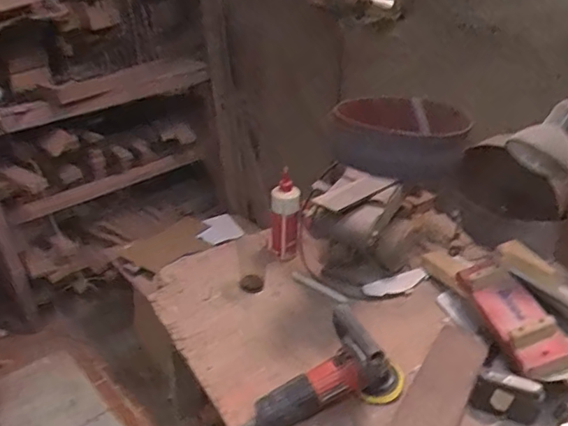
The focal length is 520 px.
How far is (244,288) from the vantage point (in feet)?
3.978

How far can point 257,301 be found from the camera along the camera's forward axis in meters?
1.184

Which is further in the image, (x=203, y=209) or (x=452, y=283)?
(x=203, y=209)

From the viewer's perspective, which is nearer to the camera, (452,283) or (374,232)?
(374,232)

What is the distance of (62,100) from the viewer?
1.739 meters

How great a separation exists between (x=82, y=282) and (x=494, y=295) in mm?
1573

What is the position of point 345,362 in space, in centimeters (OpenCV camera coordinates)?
(10.4, 25.3, 89.1)

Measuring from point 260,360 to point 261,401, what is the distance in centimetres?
14.8

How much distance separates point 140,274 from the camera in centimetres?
178.2

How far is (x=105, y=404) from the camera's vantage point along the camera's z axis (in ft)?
5.758

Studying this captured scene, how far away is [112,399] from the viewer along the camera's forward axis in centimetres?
185.1

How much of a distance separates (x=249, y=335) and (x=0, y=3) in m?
1.651

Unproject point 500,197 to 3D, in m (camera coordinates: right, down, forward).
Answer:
(0.517, -0.037, 1.252)

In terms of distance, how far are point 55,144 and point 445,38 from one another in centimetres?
132.6

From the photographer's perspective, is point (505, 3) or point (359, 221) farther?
point (505, 3)

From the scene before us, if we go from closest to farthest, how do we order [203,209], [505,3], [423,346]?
[423,346]
[505,3]
[203,209]

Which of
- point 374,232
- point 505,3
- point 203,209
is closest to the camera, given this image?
point 374,232

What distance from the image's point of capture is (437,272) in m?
1.222

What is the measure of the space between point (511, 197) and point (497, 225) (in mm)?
78

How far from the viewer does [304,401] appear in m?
0.873

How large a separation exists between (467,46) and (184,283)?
939 millimetres

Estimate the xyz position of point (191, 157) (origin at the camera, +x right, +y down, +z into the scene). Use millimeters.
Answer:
(-394, -235, 2226)

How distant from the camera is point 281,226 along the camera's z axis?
1.262 meters
